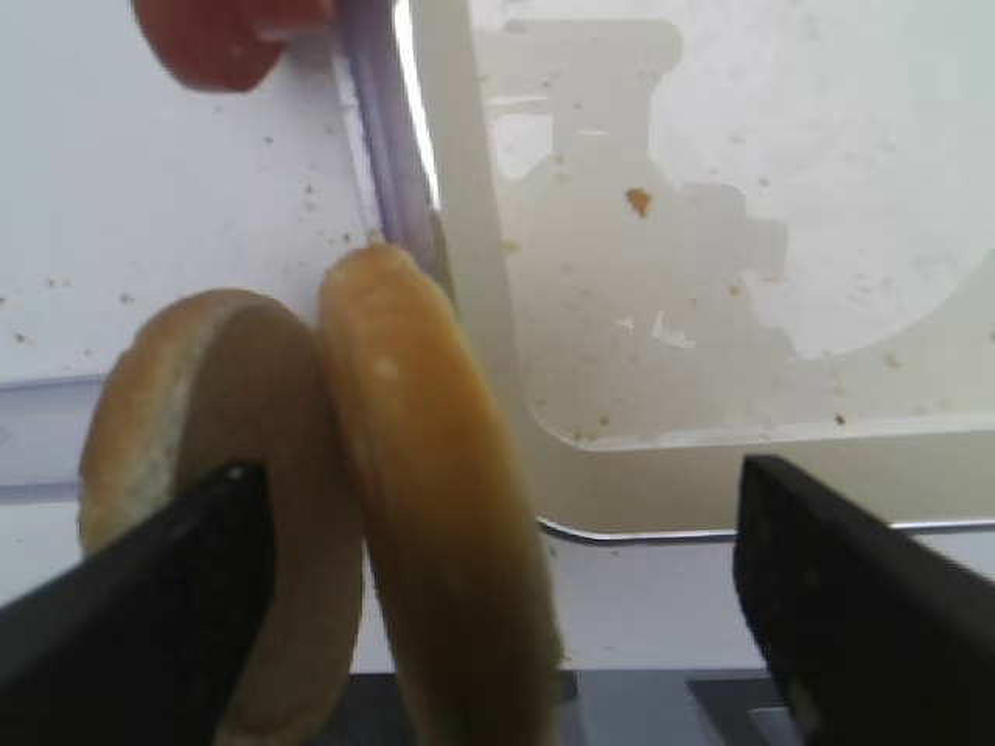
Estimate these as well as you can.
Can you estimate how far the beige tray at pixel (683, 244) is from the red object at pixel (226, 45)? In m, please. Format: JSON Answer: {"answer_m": 0.101}
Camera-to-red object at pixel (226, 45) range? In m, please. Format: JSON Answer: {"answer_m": 0.126}
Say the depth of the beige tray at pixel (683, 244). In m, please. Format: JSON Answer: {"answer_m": 0.171}
